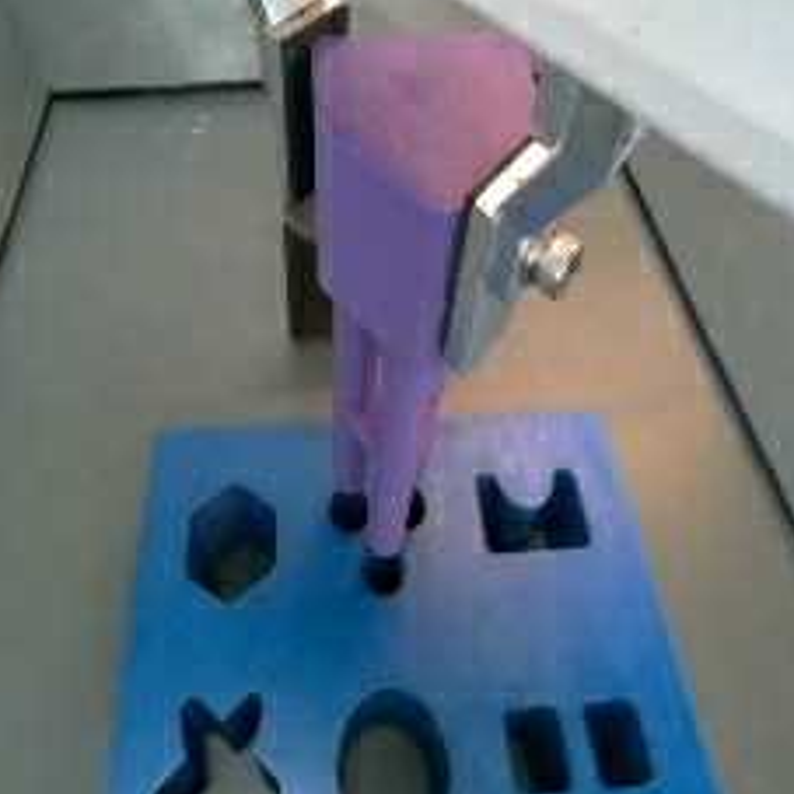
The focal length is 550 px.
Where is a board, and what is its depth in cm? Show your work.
Position in the image: (652, 627)
Opposite edges: (131, 608), (659, 608)
Apparent size = 659 - 131 = 528 px
Physical size ≈ 22.8 cm
Depth = focal length * physical size / apparent size = 550 * 22.8 / 528 = 23.8 cm
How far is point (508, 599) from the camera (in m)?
0.24
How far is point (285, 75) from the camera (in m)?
0.14
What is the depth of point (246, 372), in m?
0.35
